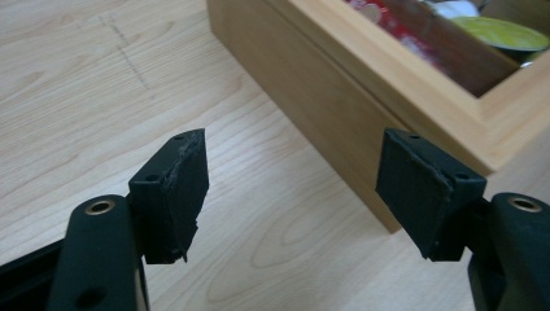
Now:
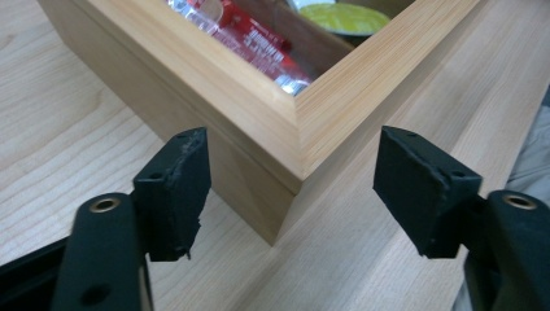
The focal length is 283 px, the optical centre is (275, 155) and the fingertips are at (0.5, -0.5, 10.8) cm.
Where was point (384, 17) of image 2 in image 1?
[539, 34]
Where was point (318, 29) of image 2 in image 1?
[476, 41]
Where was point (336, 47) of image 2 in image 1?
[495, 59]
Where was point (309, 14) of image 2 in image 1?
[462, 26]
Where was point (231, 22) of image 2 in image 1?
[386, 26]
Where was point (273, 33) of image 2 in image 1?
[421, 41]
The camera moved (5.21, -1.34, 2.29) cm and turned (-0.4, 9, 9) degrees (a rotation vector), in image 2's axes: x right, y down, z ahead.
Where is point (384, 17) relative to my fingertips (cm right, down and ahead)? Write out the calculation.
Same point in image 1: (539, 34)
Lens distortion: small
With the camera's turn undone = (539, 34) rotated by (0.4, -9, -9) degrees = (448, 13)
Parallax in x = 448 - 384 = 64 px
Pixels from centre = 448 - 275 = 173 px
Depth = (focal length * move right - pixels from centre * move ahead) / parallax = (283 * 5.21 - 173 * 2.29) / 64 = (1474.43 - 396.17) / 64 = 1078.26 / 64 = 16.8 cm
Right of the camera ≈ 6.5 cm
Down from the camera ≈ -8.3 cm
From the fingertips = (right, down, depth) - fingertips = (6.5, -8.3, 16.8) - (0.5, -0.5, 10.8) = (6.0, -7.8, 6.0) cm
Between the fingers? no
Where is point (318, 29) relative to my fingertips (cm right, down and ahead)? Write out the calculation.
Same point in image 1: (476, 41)
Lens distortion: small
With the camera's turn undone = (476, 41) rotated by (0.4, -9, -9) degrees = (398, 24)
Parallax in x = 398 - 318 = 80 px
Pixels from centre = 398 - 275 = 123 px
Depth = (focal length * move right - pixels from centre * move ahead) / parallax = (283 * 5.21 - 123 * 2.29) / 80 = (1474.43 - 281.67) / 80 = 1192.76 / 80 = 14.9 cm
Right of the camera = (x - centre x) * depth / focal length = (318 - 275) * 14.9 / 283 = 2.3 cm
Down from the camera = (y - centre y) * depth / focal length = (29 - 155) * 14.9 / 283 = -6.6 cm
From the fingertips = (right, down, depth) - fingertips = (2.3, -6.6, 14.9) - (0.5, -0.5, 10.8) = (1.8, -6.1, 4.1) cm
Between the fingers? no
